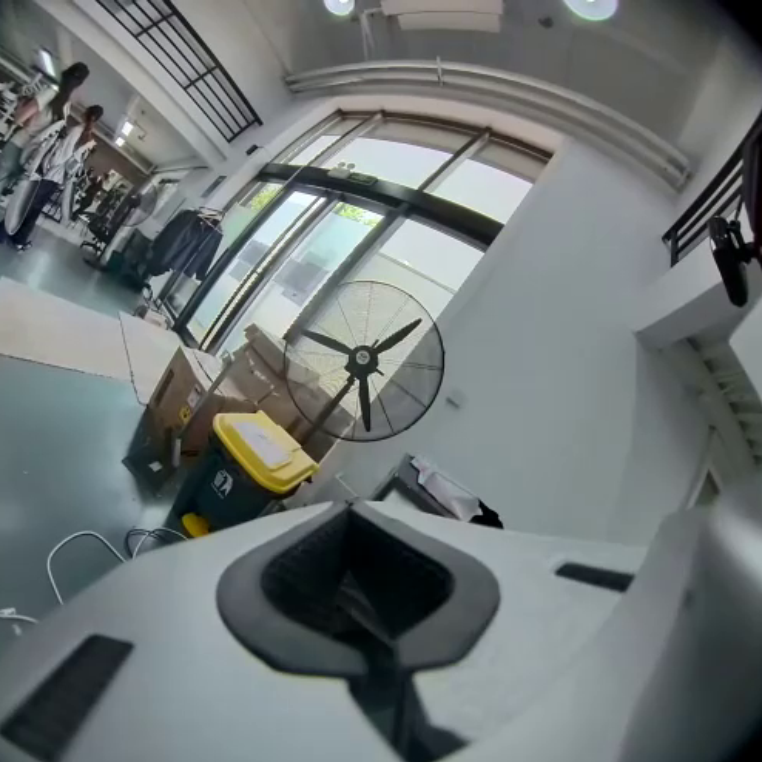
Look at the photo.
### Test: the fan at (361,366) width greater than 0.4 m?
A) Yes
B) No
A

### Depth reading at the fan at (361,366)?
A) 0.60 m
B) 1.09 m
B

